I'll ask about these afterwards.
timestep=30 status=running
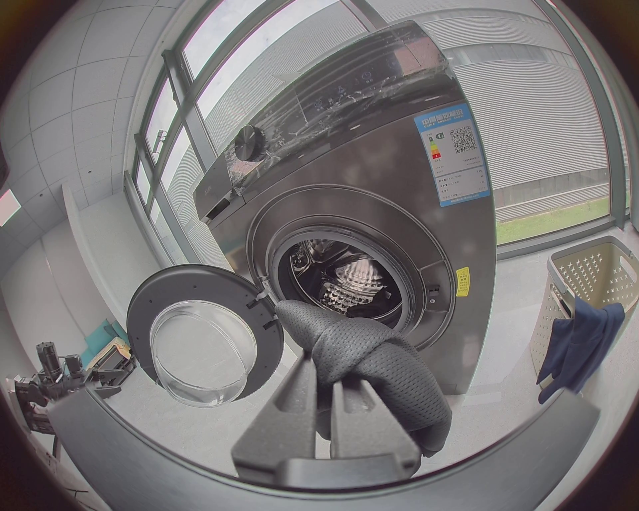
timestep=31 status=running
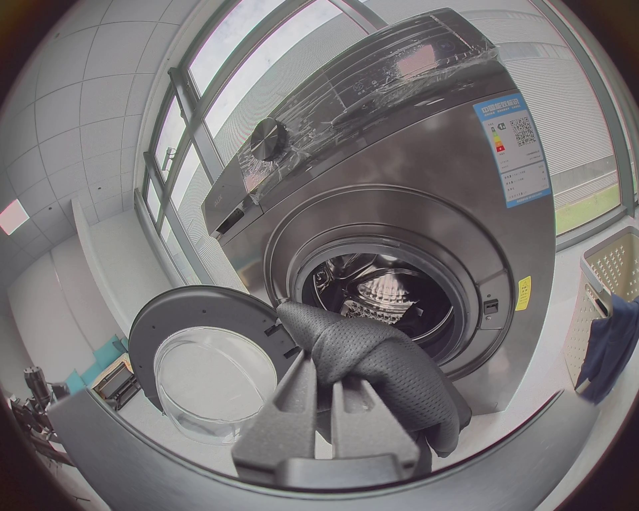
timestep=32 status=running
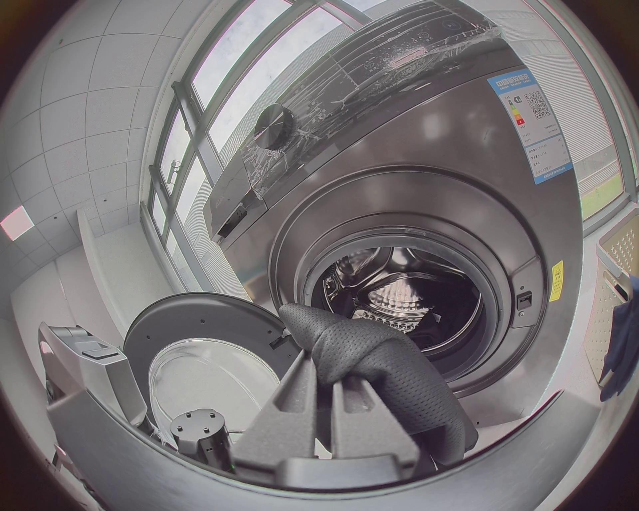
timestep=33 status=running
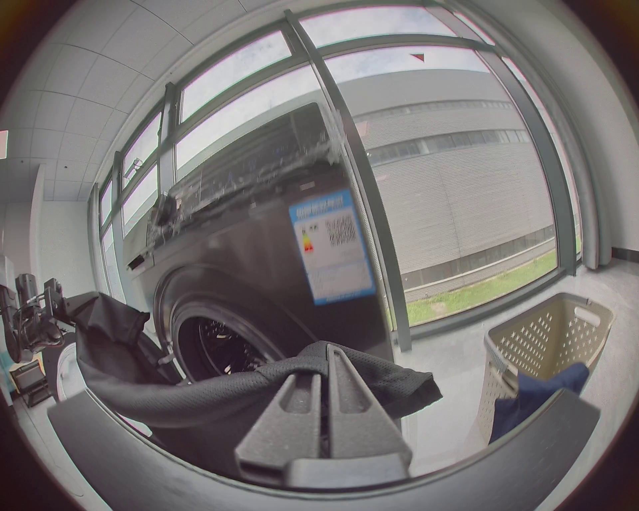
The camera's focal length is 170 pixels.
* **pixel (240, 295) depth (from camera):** 22 cm
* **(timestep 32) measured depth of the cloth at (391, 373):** 6 cm
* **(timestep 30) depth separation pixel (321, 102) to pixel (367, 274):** 47 cm
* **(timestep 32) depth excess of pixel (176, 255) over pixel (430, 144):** 244 cm
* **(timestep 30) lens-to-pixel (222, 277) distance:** 38 cm
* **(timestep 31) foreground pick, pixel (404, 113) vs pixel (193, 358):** Pixel (404, 113)
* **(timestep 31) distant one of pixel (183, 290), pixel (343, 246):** Pixel (183, 290)
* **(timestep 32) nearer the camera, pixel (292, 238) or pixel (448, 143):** Pixel (448, 143)
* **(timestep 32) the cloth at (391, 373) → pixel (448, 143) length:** 19 cm
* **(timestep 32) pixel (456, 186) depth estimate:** 13 cm
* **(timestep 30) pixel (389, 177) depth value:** 19 cm
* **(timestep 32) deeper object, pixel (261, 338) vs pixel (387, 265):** Pixel (387, 265)
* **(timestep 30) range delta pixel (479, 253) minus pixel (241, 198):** -13 cm
